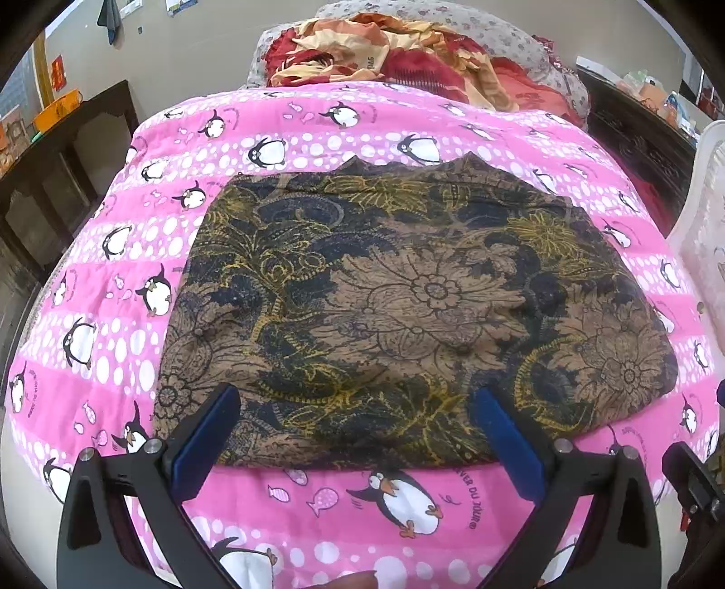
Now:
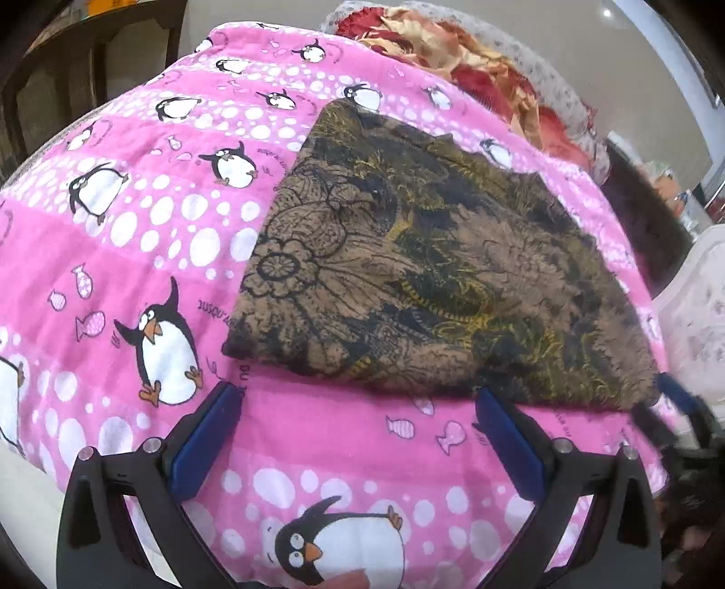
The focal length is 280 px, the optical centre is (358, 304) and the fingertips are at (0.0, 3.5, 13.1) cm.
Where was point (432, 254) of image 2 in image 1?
[283, 347]
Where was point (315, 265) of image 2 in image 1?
[188, 390]
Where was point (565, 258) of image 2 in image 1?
[509, 255]
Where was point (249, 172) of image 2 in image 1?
[167, 298]
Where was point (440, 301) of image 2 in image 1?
[293, 391]
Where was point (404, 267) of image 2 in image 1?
[257, 369]
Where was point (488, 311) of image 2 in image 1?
[347, 387]
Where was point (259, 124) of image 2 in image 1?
[174, 237]
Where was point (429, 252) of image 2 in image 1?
[281, 345]
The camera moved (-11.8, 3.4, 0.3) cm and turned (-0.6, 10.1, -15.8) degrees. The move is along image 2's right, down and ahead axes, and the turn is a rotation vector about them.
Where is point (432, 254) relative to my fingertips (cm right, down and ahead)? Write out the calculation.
In image 1: (283, 347)
Lens distortion: small
Without the rotation = (283, 347) rotated by (0.6, -10.1, 15.8) degrees = (218, 316)
Disparity in x = 218 − 432 = -214 px
Pixels from centre = 218 − 358 = -140 px
Depth = (focal length × move right − pixels from centre × move ahead) ÷ disparity = (280 × (-11.8) − (-140) × 0.3) ÷ (-214) = (-3304 − (-42)) ÷ (-214) = -3262 ÷ (-214) = 15.2 cm
Right of the camera = (x − centre x) × depth ÷ focal length = (432 − 358) × 15.2 ÷ 280 = 4.0 cm
Down from the camera = (y − centre y) × depth ÷ focal length = (254 − 304) × 15.2 ÷ 280 = -2.7 cm
From the fingertips = (right, down, depth) − fingertips = (4.0, -2.7, 15.2) − (0.0, 3.5, 13.1) = (4.0, -6.2, 2.1) cm
Is that point where the fingertips would close? no
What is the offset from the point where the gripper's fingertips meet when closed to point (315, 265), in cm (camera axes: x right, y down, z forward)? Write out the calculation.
In image 1: (188, 390)
Lens distortion: too large to triangulate
Depth ≈ 11.7 cm
Right of the camera = (x − centre x) × depth ÷ focal length = (315 − 358) × 11.7 ÷ 280 = -1.8 cm
Down from the camera = (y − centre y) × depth ÷ focal length = (265 − 304) × 11.7 ÷ 280 = -1.6 cm
From the fingertips = (right, down, depth) − fingertips = (-1.8, -1.6, 11.7) − (0.0, 3.5, 13.1) = (-1.8, -5.1, -1.4) cm
Is that point where the fingertips would close? no
